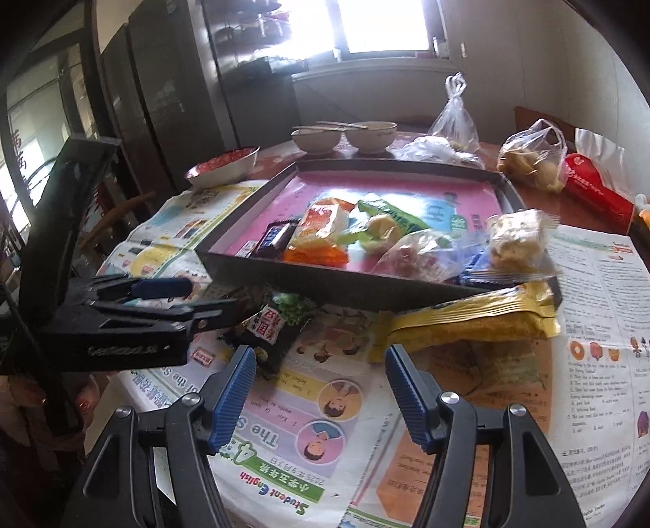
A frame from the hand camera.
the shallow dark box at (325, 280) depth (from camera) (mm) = 170
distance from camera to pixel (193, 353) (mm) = 178
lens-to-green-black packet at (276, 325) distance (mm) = 157
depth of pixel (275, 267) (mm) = 179
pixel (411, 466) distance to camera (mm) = 101
